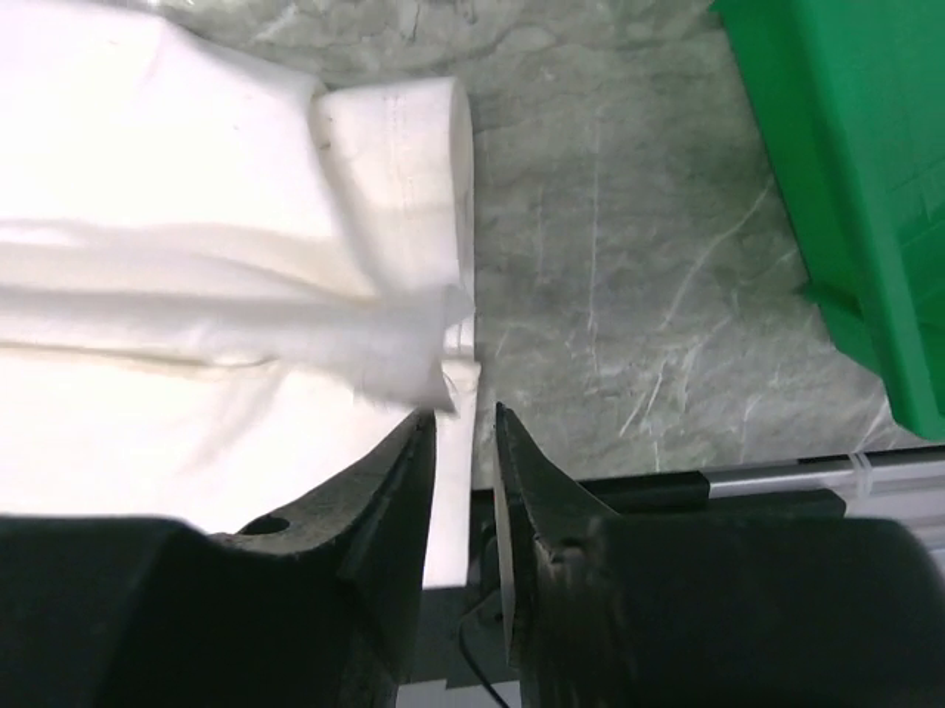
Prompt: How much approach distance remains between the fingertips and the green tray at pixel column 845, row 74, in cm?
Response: That'd be 8.1 centimeters.

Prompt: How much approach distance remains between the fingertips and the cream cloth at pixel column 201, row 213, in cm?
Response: That'd be 8.4 centimeters.

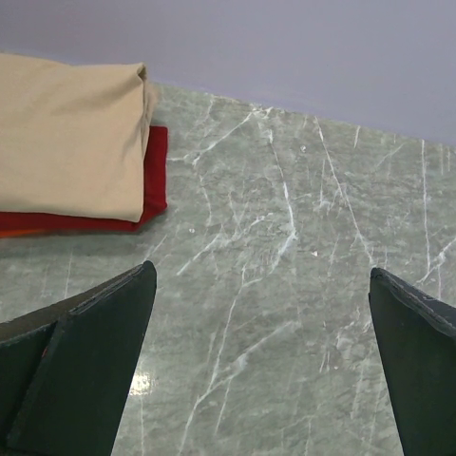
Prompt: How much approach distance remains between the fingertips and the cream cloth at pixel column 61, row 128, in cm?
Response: That'd be 25.6 centimeters.

